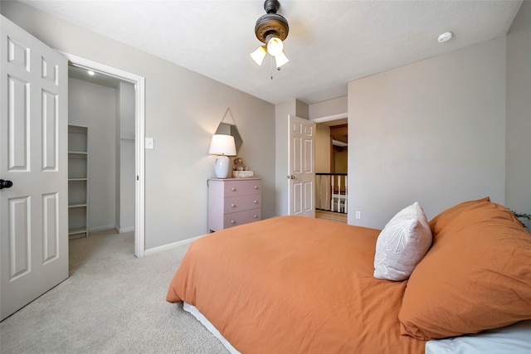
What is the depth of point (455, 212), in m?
1.097
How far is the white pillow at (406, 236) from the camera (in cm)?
82.6
